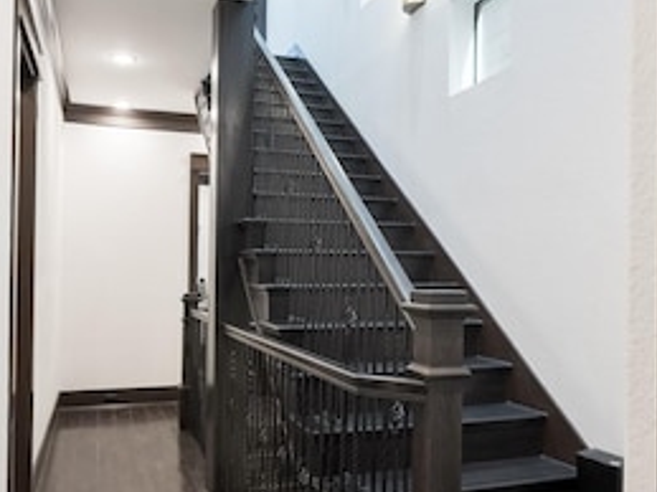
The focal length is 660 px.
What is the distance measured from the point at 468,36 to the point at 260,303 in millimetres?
1915

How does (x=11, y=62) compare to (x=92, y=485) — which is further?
(x=92, y=485)

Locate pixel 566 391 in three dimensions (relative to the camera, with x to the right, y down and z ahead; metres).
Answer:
(1.00, 0.62, 2.78)

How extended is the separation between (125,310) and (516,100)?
427cm

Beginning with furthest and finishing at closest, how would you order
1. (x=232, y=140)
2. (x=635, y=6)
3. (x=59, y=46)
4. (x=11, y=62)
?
(x=59, y=46) → (x=232, y=140) → (x=11, y=62) → (x=635, y=6)

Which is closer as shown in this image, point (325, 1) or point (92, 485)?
point (92, 485)

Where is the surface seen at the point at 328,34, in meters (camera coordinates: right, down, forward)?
(0.00, -1.75, 5.60)

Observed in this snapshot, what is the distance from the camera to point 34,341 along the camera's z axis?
364cm

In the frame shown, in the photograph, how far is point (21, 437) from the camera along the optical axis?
3.26 m

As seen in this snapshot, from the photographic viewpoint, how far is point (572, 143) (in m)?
2.78

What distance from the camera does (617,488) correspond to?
2.34m

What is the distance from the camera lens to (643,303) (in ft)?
2.59

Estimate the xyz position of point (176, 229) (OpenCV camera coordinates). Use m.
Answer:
(-1.46, -0.15, 6.36)

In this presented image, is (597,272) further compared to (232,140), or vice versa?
(232,140)

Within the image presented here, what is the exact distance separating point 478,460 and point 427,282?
4.05ft

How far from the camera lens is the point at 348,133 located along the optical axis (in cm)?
491

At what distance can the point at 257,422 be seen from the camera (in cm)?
303

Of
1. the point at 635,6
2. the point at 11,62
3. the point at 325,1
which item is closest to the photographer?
the point at 635,6

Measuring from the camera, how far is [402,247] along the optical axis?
397cm

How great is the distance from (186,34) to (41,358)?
2.24m

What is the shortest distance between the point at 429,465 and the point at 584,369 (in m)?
1.23

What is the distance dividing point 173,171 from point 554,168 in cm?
428

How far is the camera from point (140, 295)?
6198 mm
